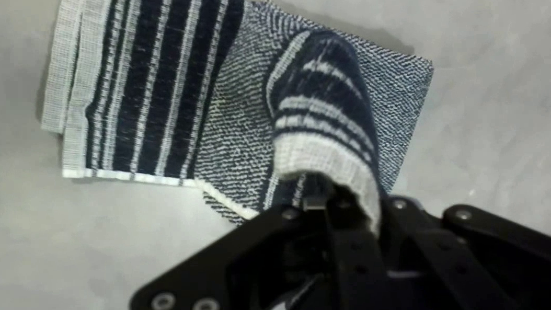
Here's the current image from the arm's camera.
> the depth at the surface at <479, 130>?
0.443 m
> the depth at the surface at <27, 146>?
0.266 m
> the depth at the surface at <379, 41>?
0.346 m
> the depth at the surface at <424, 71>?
0.324 m
